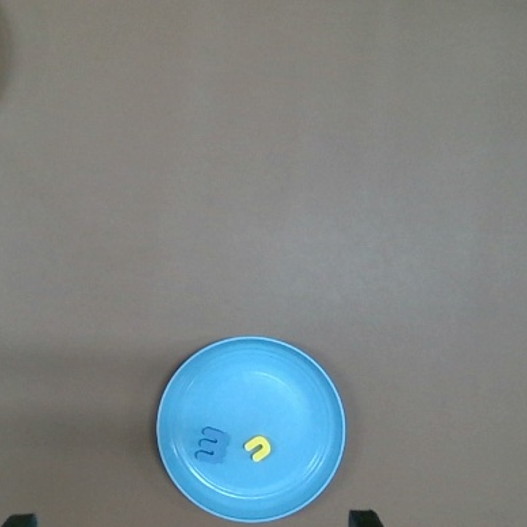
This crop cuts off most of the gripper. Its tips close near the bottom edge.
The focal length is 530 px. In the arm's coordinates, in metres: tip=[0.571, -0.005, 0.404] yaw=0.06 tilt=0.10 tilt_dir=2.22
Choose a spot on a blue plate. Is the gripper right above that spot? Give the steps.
Blue plate: pixel (251, 413)
Where the gripper would land: (237, 370)
Gap right in the image ~ 0.015 m
Gap up in the image ~ -0.047 m
Image right, in the arm's axes = (cos(yaw), sin(yaw)) = (cos(0.06), sin(0.06)) = (0.998, 0.060)
Image up, in the arm's axes = (-sin(yaw), cos(yaw)) = (-0.060, 0.998)
Move = gap right * image right + gap up * image up = 0.015 * (0.998, 0.060) + (-0.047) * (-0.060, 0.998) = (0.018, -0.046) m
New position = tip + move = (0.571, -0.005) + (0.018, -0.046) = (0.589, -0.051) m
Length of the move = sqrt(0.018**2 + (-0.046)**2) = 0.049 m
Lined up (within 0.02 m)? 0.049 >= 0.02, so no
